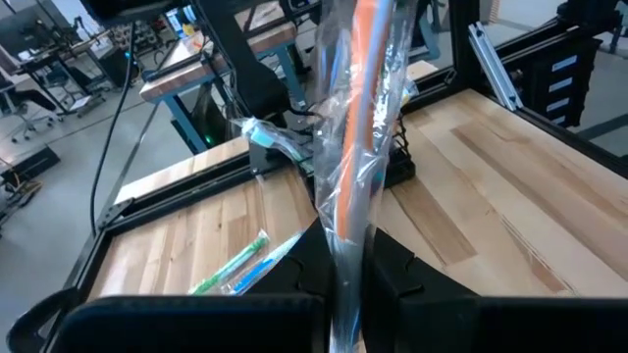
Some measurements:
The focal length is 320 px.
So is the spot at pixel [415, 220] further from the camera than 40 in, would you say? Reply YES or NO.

NO.

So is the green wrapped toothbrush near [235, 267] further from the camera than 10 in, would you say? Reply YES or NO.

YES.

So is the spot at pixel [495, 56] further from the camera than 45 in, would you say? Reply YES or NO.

NO.

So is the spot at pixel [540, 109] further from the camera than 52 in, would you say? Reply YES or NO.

NO.

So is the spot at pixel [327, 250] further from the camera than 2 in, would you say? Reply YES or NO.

YES.

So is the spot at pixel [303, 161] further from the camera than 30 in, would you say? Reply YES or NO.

NO.

